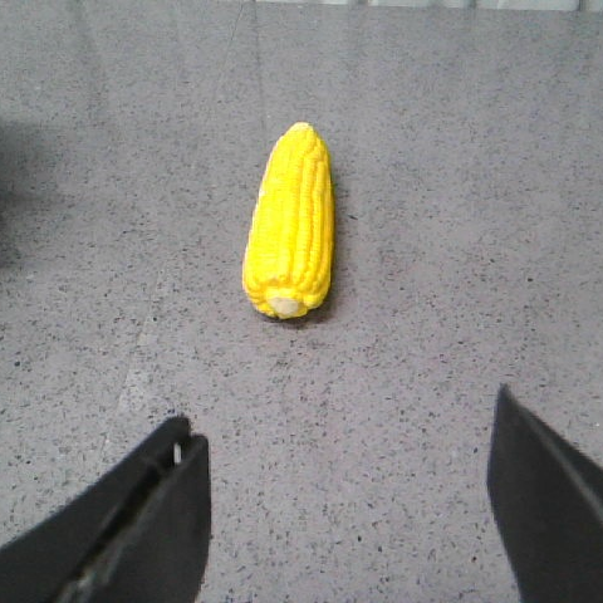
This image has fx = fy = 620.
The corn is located 9.5 in from the end effector's fingertips.
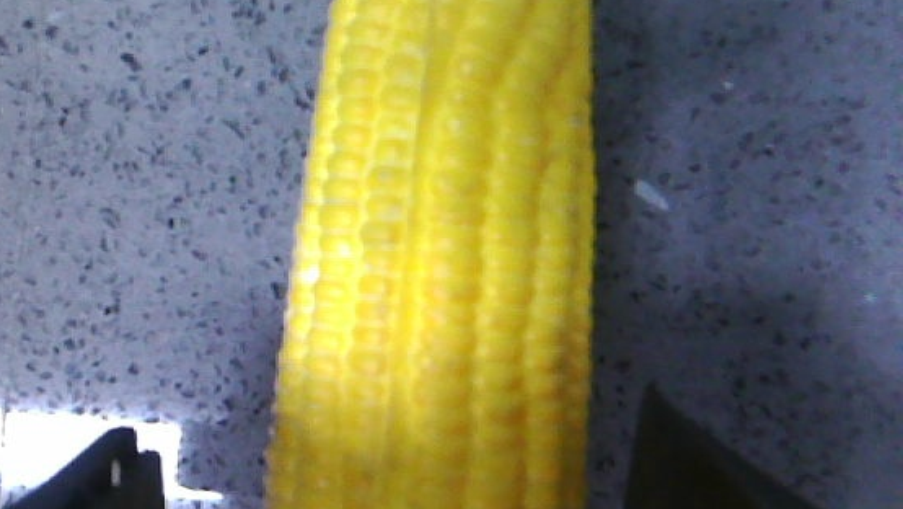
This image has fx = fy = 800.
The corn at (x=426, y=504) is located 0.2 in from the end effector's fingertips.
